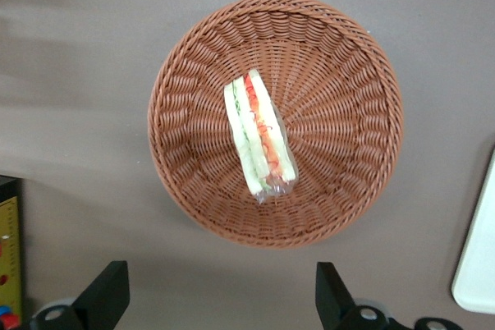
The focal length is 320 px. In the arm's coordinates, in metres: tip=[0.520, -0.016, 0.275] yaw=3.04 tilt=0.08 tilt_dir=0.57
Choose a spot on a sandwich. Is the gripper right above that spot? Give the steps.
Sandwich: at (258, 146)
Where the gripper would land: (245, 185)
Offset right in the picture ≈ 0.012 m
Offset up in the picture ≈ 0.035 m
Picture right, in the arm's axes = (cos(yaw), sin(yaw)) = (cos(3.04), sin(3.04)) = (-0.995, 0.101)
Picture up, in the arm's axes = (-sin(yaw), cos(yaw)) = (-0.101, -0.995)
Move = offset right × picture right + offset up × picture up = 0.012 × (-0.995, 0.101) + 0.035 × (-0.101, -0.995) = (-0.015, -0.034) m
New position = tip + move = (0.520, -0.016) + (-0.015, -0.034) = (0.505, -0.050) m
Length of the move = √((-0.015)² + (-0.034)²) = 0.037 m
Lined up (within 0.02 m)? 0.037 ≥ 0.02, so no
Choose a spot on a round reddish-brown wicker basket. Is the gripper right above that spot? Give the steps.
Round reddish-brown wicker basket: at (345, 86)
Where the gripper would land: (245, 185)
Offset right in the picture ≈ 0.115 m
Offset up in the picture ≈ 0.094 m
Picture right, in the arm's axes = (cos(yaw), sin(yaw)) = (cos(3.04), sin(3.04)) = (-0.995, 0.101)
Picture up, in the arm's axes = (-sin(yaw), cos(yaw)) = (-0.101, -0.995)
Move = offset right × picture right + offset up × picture up = 0.115 × (-0.995, 0.101) + 0.094 × (-0.101, -0.995) = (-0.124, -0.082) m
New position = tip + move = (0.520, -0.016) + (-0.124, -0.082) = (0.396, -0.098) m
Length of the move = √((-0.124)² + (-0.082)²) = 0.149 m
Lined up (within 0.02 m)? 0.149 ≥ 0.02, so no
